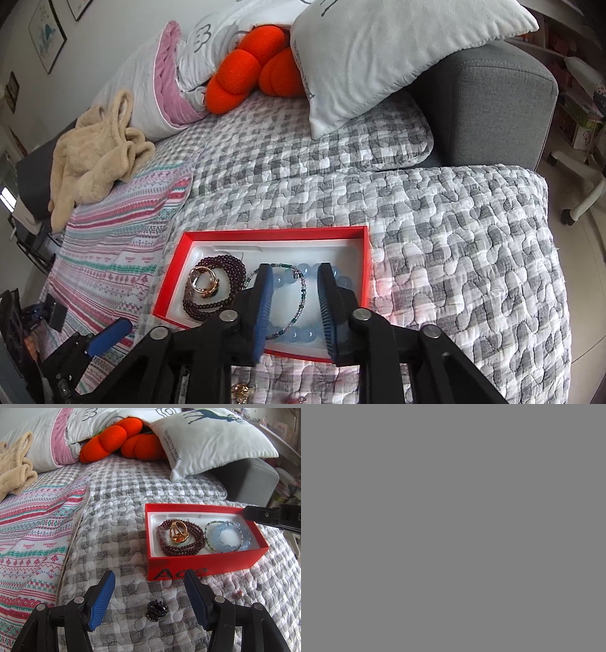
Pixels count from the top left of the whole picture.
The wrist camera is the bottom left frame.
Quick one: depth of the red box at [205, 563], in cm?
About 15.5 cm
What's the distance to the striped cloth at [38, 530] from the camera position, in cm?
About 27.2 cm
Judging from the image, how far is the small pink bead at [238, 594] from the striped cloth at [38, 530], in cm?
About 44.7 cm
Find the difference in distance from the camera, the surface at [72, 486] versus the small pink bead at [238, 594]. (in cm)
About 22.7 cm
